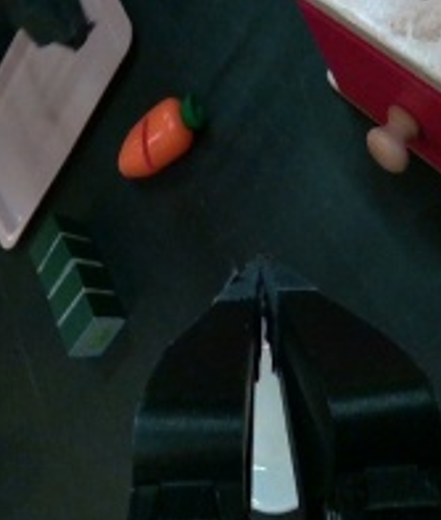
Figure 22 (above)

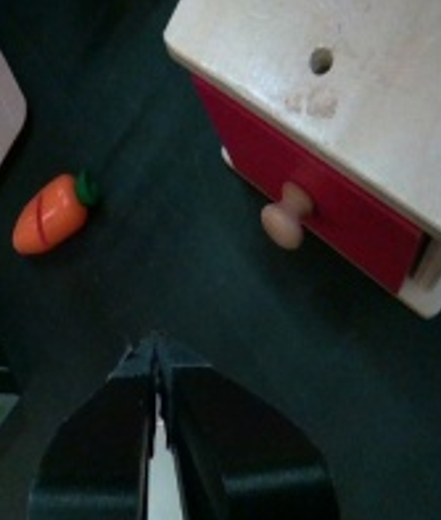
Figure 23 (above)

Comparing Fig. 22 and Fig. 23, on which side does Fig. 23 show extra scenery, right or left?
Right.
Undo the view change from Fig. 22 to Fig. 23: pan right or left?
Left.
